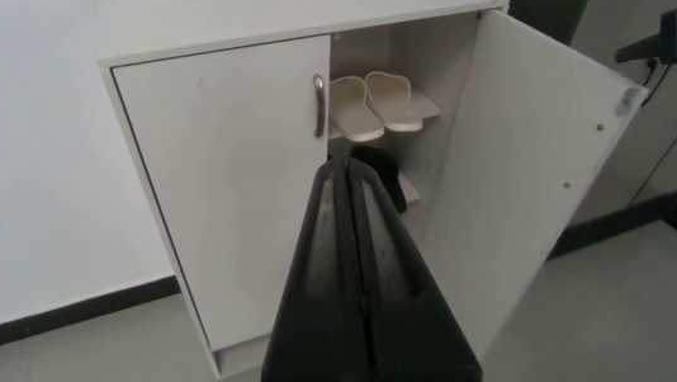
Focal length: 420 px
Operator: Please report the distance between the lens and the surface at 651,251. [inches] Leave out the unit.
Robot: 48.4
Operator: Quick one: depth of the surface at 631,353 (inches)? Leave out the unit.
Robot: 40.5
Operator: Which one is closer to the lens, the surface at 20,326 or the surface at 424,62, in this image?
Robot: surface at 424,62
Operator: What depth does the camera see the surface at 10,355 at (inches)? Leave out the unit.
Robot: 34.0
